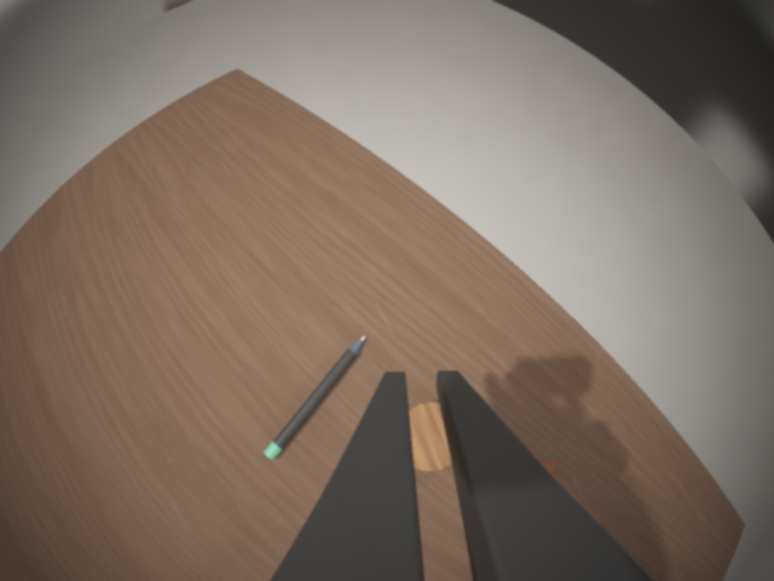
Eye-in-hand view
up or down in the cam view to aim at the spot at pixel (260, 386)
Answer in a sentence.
Nudge it down.
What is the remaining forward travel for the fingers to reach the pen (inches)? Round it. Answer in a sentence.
The pen is 5 inches ahead.
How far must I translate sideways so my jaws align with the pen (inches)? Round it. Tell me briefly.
Looks like 3 inches left.
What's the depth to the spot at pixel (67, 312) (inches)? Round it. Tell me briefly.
Roughly 9 inches from the viewpoint.
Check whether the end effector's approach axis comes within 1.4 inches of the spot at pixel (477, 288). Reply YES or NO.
NO
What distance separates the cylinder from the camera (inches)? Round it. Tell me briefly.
9 inches or so.
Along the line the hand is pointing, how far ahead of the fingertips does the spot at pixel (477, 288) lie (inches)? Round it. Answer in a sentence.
I'd say 8 inches.
